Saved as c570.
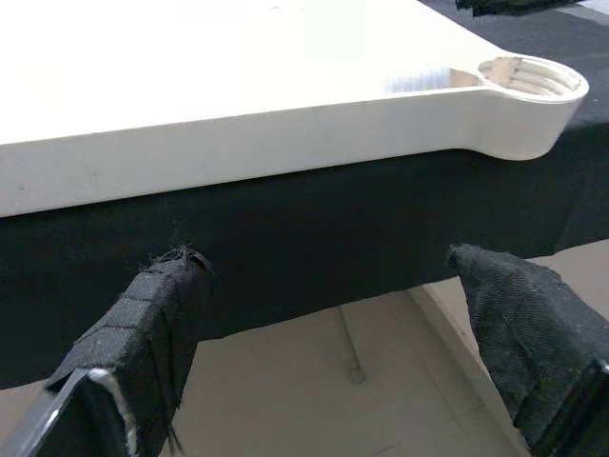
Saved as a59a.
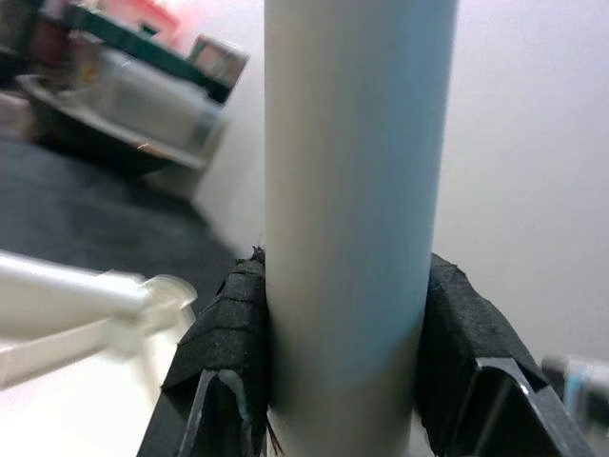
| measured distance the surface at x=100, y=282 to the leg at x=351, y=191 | 15.9 inches |
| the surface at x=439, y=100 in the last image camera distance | 2.4 inches |
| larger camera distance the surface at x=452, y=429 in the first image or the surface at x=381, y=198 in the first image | the surface at x=452, y=429 in the first image |
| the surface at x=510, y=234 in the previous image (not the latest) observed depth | 9.4 inches |
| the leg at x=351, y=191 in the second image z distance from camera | 2.4 inches |
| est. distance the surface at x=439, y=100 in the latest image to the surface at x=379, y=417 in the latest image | 2.2 inches |
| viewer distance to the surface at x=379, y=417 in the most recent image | 2.8 inches |
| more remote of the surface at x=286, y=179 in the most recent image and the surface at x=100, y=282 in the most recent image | the surface at x=100, y=282 in the most recent image |
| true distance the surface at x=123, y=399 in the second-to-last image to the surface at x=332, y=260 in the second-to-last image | 6.1 inches |
